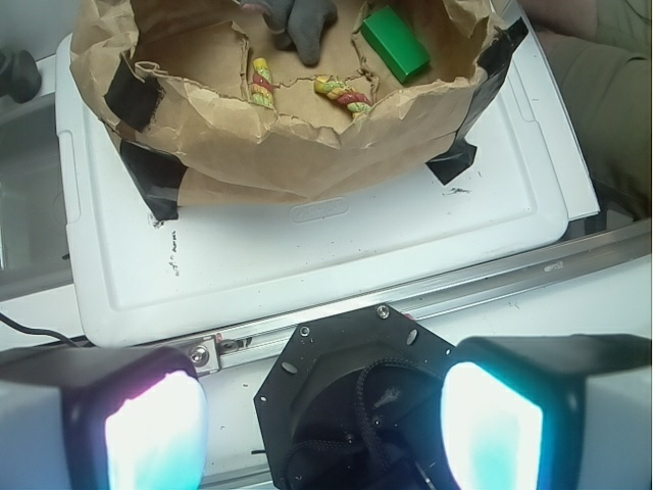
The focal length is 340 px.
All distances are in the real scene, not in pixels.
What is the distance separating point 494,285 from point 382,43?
22.0 cm

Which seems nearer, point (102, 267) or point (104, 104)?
point (104, 104)

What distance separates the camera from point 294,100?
28.8 cm

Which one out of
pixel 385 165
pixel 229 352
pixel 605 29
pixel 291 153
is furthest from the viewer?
pixel 605 29

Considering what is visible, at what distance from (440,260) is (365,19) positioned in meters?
0.211

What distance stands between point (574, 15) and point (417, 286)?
436 millimetres

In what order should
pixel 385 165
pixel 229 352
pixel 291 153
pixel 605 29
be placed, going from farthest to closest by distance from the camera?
pixel 605 29 > pixel 229 352 > pixel 385 165 > pixel 291 153

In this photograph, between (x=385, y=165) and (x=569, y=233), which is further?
(x=569, y=233)

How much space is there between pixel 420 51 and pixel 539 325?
251 mm

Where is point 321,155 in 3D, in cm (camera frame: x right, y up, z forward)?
(0.5, 4.3, 15.4)

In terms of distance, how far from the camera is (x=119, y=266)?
269 mm

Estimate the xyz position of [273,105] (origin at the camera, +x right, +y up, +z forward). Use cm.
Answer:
(-3.1, 12.2, 28.2)

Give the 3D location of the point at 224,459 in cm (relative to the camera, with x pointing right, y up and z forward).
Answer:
(-7.0, -17.2, 26.7)

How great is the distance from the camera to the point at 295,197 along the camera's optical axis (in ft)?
0.712

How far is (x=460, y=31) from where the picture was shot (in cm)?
20.5

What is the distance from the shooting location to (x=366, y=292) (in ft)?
0.878

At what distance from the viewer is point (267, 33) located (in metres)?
0.292

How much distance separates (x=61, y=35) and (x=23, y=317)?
0.887 ft

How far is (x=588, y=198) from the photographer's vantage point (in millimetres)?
281

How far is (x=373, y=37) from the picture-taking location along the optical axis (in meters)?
0.276

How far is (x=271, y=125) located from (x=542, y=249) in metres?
0.248

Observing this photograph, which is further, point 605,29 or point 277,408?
point 605,29

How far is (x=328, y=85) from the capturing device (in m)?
0.274
